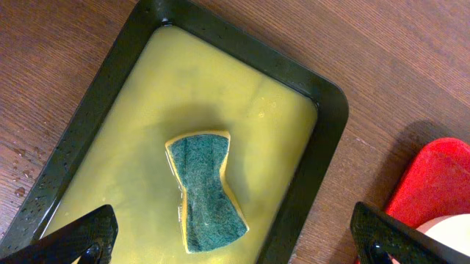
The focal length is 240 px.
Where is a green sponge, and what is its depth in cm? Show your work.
Position in the image: (214, 224)
Edges: (195, 132), (218, 247)
Size in the image = √((218 − 195)² + (247 − 132)²) = 117 px
Actual size ≈ 9.1 cm
Distance = focal length × actual size / size in the image = 240 × 9.1 / 117 = 18.7 cm
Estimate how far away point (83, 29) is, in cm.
20.3
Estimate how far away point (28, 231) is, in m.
0.165
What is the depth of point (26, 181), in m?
0.188
